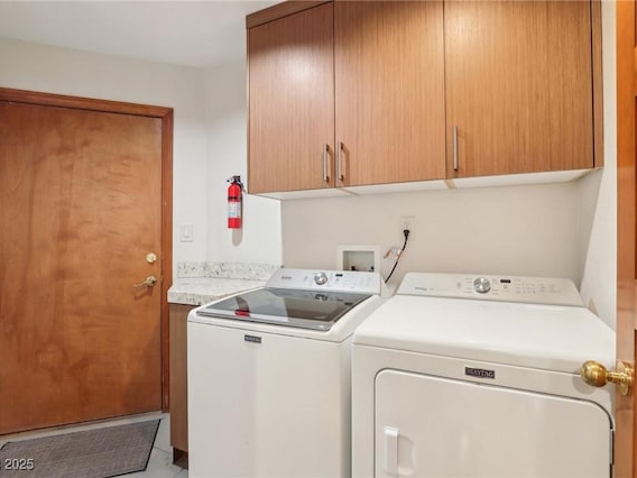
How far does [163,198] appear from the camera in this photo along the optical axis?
238 cm

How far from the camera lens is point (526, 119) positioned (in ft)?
3.95

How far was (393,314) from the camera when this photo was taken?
4.01 feet

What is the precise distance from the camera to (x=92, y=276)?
226 centimetres

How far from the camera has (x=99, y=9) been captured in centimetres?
180

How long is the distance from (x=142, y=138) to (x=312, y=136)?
55.5 inches

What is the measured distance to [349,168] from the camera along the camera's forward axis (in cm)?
152

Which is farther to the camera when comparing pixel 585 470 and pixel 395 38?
pixel 395 38

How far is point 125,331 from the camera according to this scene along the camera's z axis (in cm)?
231

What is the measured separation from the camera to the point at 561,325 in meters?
1.05

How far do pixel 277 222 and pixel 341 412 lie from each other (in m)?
1.30

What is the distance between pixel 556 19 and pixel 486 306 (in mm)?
1075

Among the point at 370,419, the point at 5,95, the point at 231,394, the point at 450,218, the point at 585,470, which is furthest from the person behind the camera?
the point at 5,95

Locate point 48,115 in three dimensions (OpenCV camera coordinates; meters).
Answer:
(-1.70, -0.78, 2.19)

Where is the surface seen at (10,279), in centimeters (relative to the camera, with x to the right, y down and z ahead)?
(-188, 25, 212)

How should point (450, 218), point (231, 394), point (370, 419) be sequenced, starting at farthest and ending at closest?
point (450, 218)
point (231, 394)
point (370, 419)

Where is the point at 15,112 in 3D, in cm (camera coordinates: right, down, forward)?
(-186, -77, 212)

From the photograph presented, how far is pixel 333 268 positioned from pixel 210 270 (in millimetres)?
990

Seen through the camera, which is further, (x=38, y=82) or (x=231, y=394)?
(x=38, y=82)

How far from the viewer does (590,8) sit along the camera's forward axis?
112 centimetres

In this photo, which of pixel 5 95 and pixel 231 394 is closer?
pixel 231 394

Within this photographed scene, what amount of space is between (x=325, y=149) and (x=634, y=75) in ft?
3.65

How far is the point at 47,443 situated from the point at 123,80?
7.62ft
